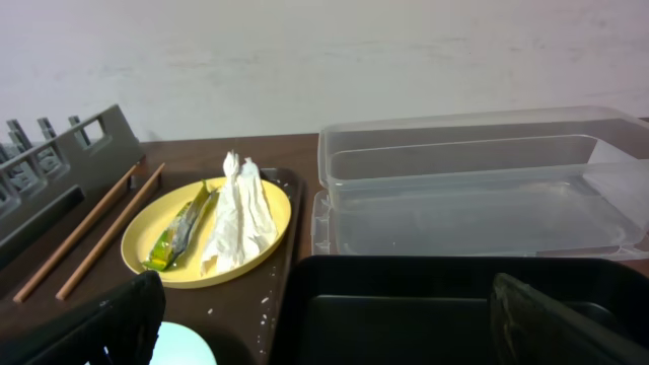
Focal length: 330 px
<question>The gripper needs to line up with the plate at <152, 238>; what side-to-side move does that take? A rough figure will do.</question>
<answer>Left: 19 cm</answer>
<question>What distance along the pointing axis separates the jaws from the plate at <152, 238>? A rough figure will do.</question>
<answer>23 cm</answer>
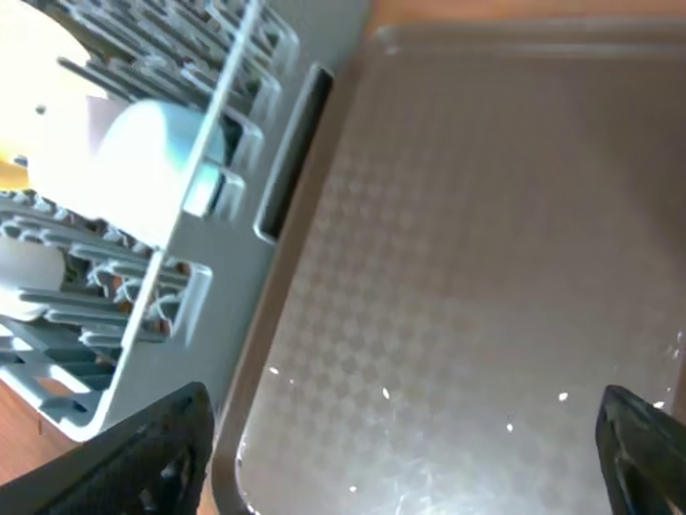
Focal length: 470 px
<question>The gripper needs to line up with the brown serving tray at <519, 245>; what side-to-side move does that take? A rough figure will do.</question>
<answer>Right: 8 cm</answer>
<question>What distance along the pointing axis separates the jaws from the brown serving tray at <519, 245>? A rough figure will do.</question>
<answer>20 cm</answer>
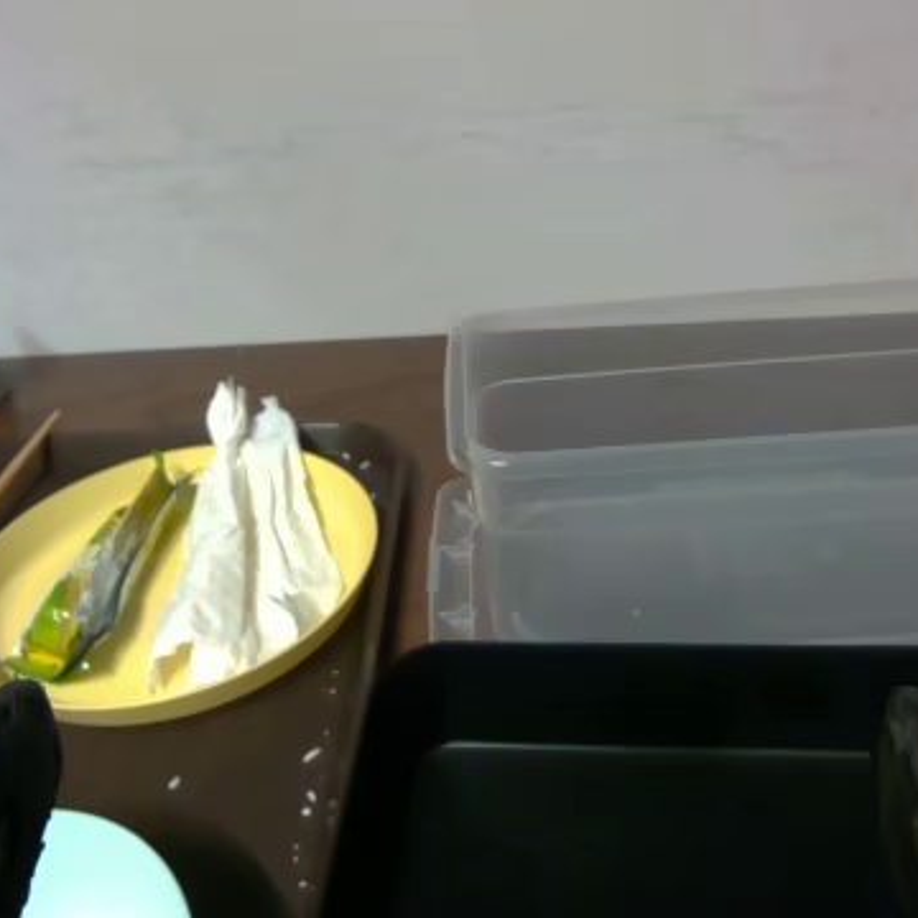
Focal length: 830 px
<question>The gripper needs to line up with the plate at <52, 567>; what side-to-side move does that take? A rough figure will do.</question>
<answer>Left: 19 cm</answer>
<question>What distance along the pointing axis separates the jaws from the plate at <52, 567>? A rough figure will do.</question>
<answer>26 cm</answer>
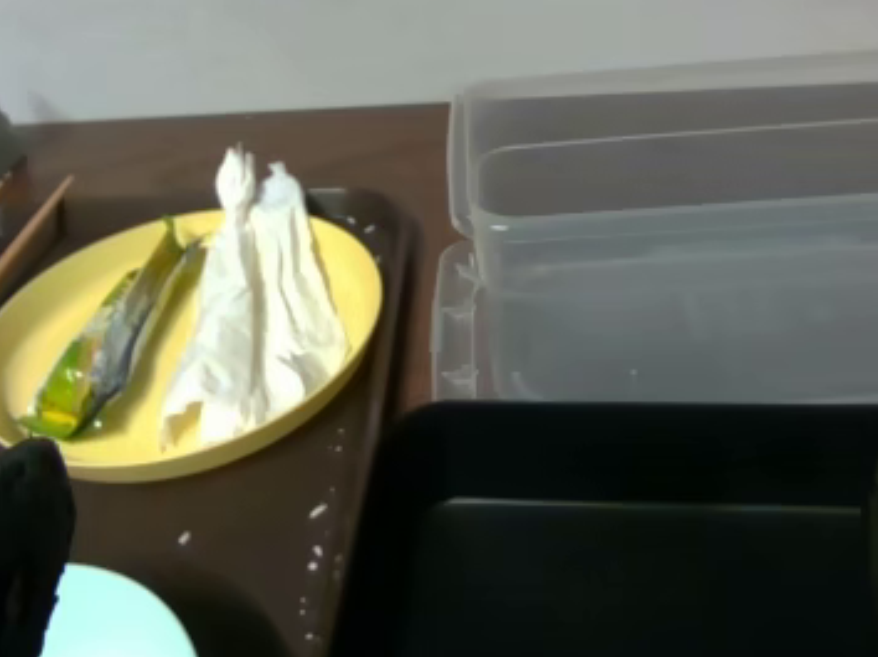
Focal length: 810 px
<question>The gripper needs to line up with the light blue bowl at <130, 628>; what side-to-side move does that take? A rough figure will do.</question>
<answer>Left: 9 cm</answer>
<question>What distance along the pointing axis separates the jaws from the light blue bowl at <130, 628>? A rough figure will do.</question>
<answer>8 cm</answer>
